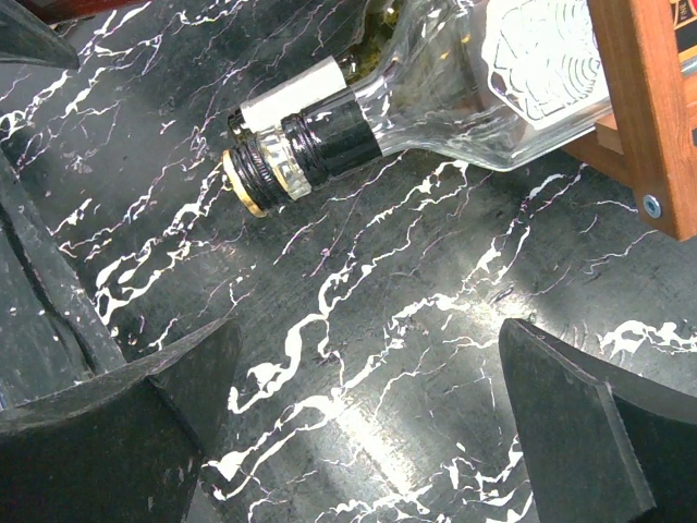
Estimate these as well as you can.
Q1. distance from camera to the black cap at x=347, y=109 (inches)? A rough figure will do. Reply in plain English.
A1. Along the camera's viewing axis, the black cap at x=347, y=109 is 7 in out.

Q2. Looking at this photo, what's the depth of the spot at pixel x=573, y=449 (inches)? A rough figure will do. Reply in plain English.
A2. The estimated depth of the spot at pixel x=573, y=449 from the camera is 4 in.

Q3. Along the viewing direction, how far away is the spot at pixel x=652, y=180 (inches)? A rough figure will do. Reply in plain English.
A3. The distance from the camera to the spot at pixel x=652, y=180 is 5 in.

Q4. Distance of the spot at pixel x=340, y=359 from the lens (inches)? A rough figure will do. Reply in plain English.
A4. Along the camera's viewing axis, the spot at pixel x=340, y=359 is 12 in out.

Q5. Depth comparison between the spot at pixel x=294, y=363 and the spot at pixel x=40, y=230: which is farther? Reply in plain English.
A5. In this photo, of the spot at pixel x=294, y=363 and the spot at pixel x=40, y=230, the more distant one is the spot at pixel x=40, y=230.

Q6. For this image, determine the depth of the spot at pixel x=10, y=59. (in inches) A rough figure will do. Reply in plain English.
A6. From the lens, the spot at pixel x=10, y=59 is about 11 in away.

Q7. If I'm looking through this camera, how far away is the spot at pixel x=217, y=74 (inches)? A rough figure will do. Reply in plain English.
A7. Relative to the camera, the spot at pixel x=217, y=74 sits at a depth of 16 in.

